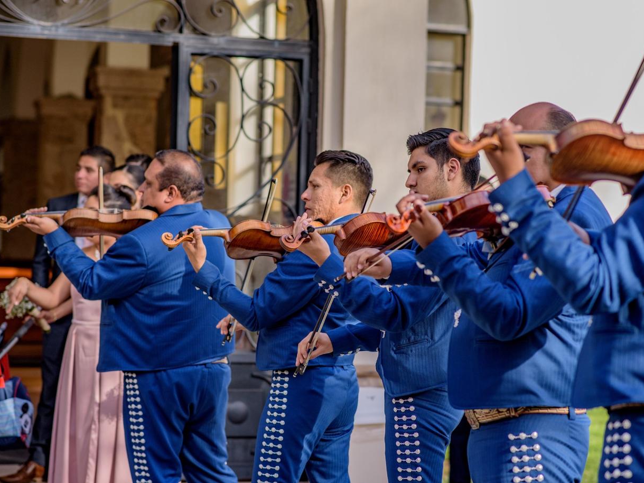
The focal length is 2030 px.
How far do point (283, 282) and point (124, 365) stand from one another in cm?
139

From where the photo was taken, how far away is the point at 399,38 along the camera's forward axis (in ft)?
41.0

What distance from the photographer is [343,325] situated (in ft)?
25.9

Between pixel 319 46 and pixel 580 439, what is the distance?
7.57 metres

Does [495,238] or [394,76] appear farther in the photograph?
[394,76]

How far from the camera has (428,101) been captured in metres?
12.9

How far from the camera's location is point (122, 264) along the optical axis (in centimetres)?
872

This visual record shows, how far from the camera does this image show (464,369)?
5231 mm

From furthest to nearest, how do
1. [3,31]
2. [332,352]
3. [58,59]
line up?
[58,59] → [3,31] → [332,352]

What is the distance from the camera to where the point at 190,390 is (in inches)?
344

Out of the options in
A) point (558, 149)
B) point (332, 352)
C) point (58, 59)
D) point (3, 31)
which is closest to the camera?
point (558, 149)

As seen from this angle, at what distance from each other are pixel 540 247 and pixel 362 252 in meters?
1.61

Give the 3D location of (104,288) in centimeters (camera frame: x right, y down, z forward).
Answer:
(-93, 20, 869)

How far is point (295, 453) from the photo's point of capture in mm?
7433

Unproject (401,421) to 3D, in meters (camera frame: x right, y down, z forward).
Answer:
(0.26, 0.60, 6.76)

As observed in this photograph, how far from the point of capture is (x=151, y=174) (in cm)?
919

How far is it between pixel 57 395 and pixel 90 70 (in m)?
16.4

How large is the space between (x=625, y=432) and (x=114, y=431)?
256 inches

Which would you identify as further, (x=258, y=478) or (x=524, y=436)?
(x=258, y=478)

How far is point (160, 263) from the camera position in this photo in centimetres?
881

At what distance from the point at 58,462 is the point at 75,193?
2745 millimetres

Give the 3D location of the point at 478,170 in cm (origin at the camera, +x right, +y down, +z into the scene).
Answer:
(55, -25, 720)

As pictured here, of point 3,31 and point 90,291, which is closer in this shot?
point 90,291
